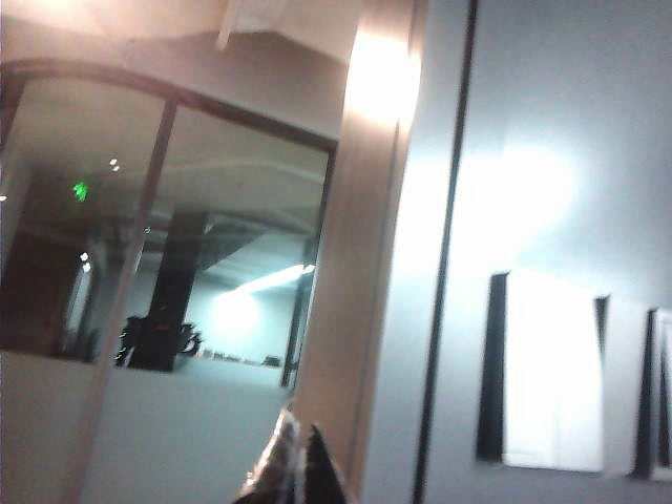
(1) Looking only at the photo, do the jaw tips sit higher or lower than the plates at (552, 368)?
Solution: Lower.
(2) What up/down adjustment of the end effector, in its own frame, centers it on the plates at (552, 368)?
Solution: 77 mm down.
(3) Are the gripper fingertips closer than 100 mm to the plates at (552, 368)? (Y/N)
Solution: N.
